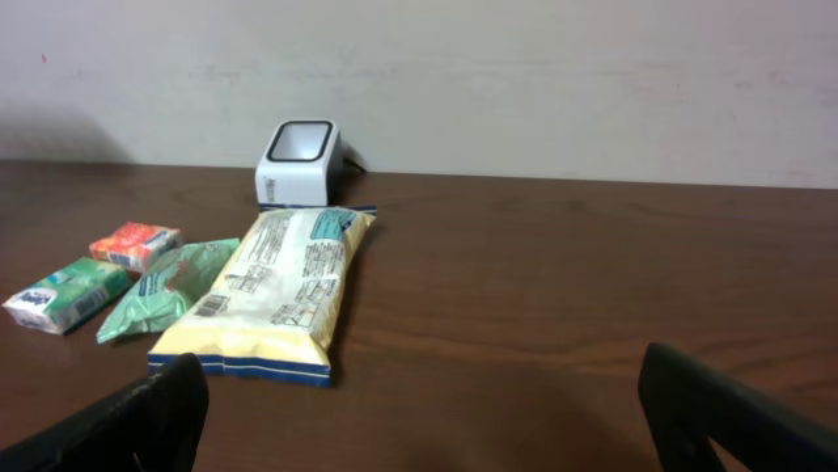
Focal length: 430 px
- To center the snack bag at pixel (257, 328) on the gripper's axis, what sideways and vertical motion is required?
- It's 11.4 centimeters left and 11.5 centimeters down.
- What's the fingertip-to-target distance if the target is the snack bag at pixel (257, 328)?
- I'd put it at 23.8 centimeters.
